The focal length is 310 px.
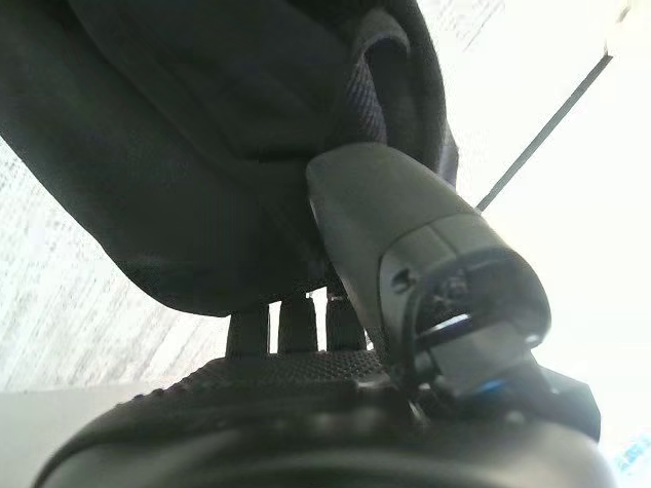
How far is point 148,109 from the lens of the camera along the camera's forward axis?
9.3 centimetres

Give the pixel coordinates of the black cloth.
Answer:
[201, 151]

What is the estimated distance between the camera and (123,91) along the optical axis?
91 mm

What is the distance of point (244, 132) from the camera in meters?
0.096

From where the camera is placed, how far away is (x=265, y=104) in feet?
0.314

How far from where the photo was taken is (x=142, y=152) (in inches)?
3.79

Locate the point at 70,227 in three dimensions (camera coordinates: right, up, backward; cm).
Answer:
(-70.1, 4.5, -85.8)

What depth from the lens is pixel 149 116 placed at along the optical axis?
0.093 m

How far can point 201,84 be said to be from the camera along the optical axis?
0.093 meters

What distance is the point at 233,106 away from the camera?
3.74 inches

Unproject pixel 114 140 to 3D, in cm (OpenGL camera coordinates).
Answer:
(-6.4, 3.2, -9.5)
